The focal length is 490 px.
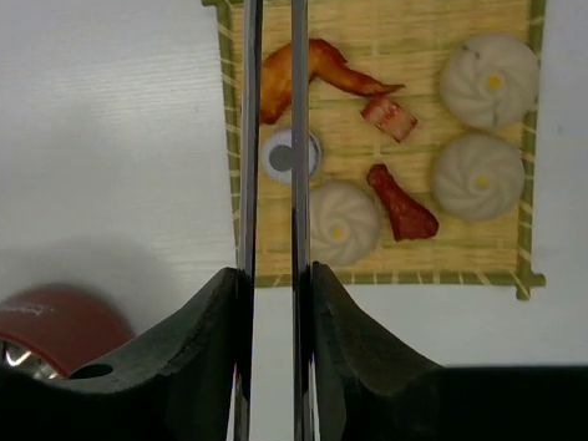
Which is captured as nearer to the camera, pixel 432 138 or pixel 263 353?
pixel 432 138

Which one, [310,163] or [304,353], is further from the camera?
[310,163]

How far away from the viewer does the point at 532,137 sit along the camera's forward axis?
32.7cm

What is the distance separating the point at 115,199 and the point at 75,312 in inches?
3.52

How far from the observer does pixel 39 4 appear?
0.350 m

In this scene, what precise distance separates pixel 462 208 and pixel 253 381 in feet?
0.721

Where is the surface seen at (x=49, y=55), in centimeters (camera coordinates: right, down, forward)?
(-18.1, -12.2, 35.8)

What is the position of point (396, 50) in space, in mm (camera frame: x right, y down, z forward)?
(69, -114, 327)

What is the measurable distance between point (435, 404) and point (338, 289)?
0.088 meters

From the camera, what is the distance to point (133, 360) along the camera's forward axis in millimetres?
79

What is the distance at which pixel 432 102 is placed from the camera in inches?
13.11

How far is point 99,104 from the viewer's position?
1.192 feet

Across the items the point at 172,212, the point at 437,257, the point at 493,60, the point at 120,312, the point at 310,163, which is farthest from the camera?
the point at 120,312

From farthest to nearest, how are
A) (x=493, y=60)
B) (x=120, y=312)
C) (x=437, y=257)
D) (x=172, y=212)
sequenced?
1. (x=120, y=312)
2. (x=172, y=212)
3. (x=437, y=257)
4. (x=493, y=60)

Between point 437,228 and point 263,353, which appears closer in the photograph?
point 437,228

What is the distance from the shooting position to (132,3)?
1.123 feet

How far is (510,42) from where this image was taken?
0.294m

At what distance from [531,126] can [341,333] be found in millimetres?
289

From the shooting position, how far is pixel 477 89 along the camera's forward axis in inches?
11.65

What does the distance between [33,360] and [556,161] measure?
42.5cm

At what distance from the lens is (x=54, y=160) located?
0.379 m

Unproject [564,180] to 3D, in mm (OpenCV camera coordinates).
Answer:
(189, -28, 341)

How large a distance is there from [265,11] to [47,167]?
0.207m
